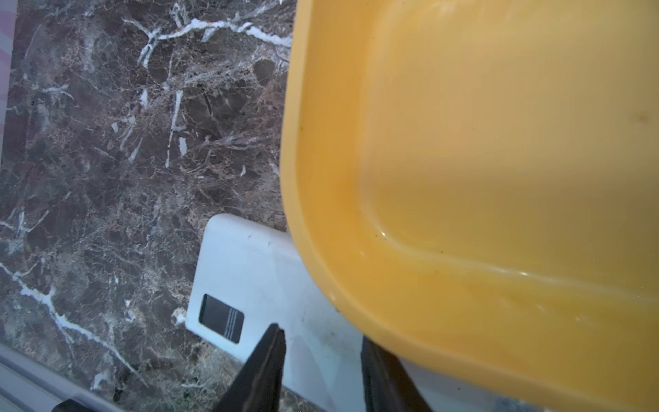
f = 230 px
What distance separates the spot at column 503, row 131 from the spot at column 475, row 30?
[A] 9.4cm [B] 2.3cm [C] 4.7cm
C
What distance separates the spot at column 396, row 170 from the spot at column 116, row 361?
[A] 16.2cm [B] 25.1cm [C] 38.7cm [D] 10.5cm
B
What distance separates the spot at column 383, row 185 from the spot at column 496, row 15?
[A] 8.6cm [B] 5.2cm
A
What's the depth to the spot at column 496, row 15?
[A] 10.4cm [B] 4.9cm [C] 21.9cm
A
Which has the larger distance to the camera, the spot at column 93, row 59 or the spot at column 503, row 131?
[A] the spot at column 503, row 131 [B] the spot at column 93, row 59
B
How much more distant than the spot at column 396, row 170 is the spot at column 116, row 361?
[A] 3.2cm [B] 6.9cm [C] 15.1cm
B
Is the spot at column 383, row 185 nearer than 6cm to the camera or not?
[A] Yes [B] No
B
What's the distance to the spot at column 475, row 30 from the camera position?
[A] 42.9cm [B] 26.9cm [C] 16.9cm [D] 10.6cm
D
